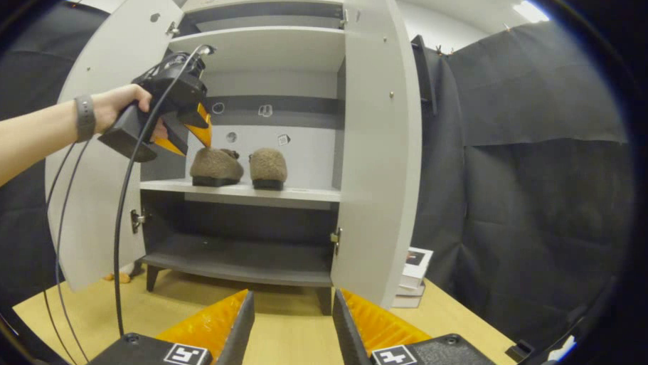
**Question:** Pixel x=429, y=121 and pixel x=213, y=262: which one is nearer to the camera?
**Answer:** pixel x=213, y=262

**Question:** Need the closer of pixel x=304, y=83 and pixel x=370, y=96 to the camera.
**Answer:** pixel x=370, y=96

**Question:** Is pixel x=326, y=139 less than 140 cm from the camera? Answer yes or no.
**Answer:** yes

**Question:** How far is pixel x=141, y=191 from me, looking through this camera? No need to be exact.
**Answer:** ~40 cm

**Question:** At what distance from the camera does pixel x=144, y=278 appear? No need to be exact.
**Answer:** ~44 cm

**Question:** Give an estimate of the distance between pixel x=213, y=262 and pixel x=429, y=121. No need to be exact.
**Answer:** ~113 cm

